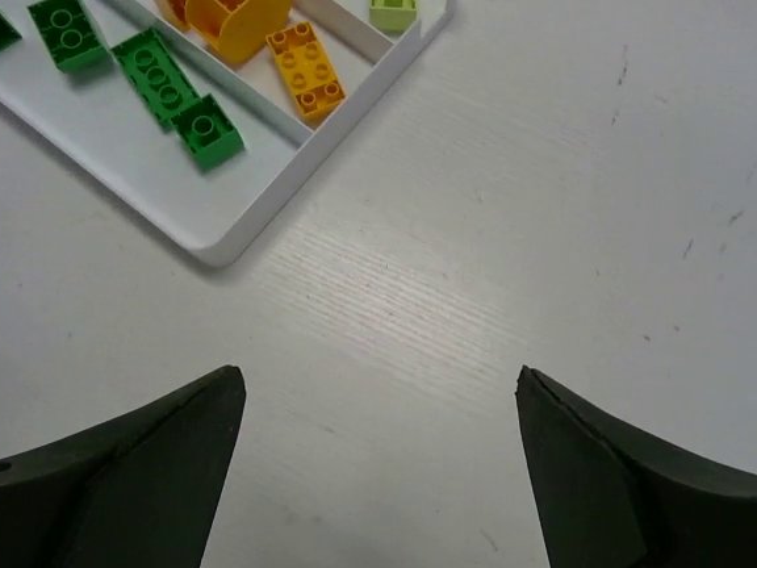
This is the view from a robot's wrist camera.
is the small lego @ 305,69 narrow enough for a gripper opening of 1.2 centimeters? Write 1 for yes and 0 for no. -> 0
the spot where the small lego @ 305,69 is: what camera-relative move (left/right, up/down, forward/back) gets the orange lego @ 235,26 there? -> 4 centimeters right; 2 centimeters down; 1 centimeter forward
